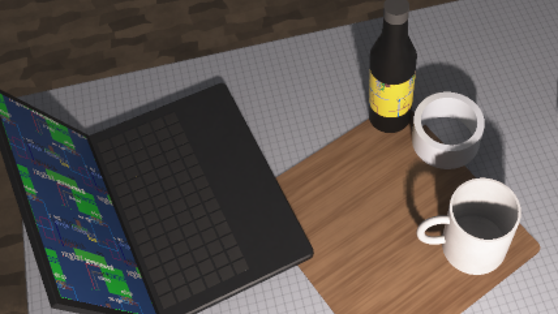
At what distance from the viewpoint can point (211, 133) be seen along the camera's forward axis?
1.060 m

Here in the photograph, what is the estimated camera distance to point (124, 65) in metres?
2.358

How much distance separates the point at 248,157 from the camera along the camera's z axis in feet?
3.399

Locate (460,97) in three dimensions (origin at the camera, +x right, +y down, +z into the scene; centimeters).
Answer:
(24.8, -8.2, 101.2)

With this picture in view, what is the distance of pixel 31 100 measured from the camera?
1132 mm

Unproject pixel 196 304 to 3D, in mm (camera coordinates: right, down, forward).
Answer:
(-98, 178, 937)

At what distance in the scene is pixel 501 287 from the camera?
922 mm

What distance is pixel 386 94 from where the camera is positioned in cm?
97.1

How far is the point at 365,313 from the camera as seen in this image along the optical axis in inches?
36.30

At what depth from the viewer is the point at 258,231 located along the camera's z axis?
97.8 centimetres

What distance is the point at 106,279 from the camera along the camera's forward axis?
2.881 feet

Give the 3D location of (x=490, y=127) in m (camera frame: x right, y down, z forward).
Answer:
(0.298, -0.042, 1.041)

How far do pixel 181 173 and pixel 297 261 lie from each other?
0.202 meters
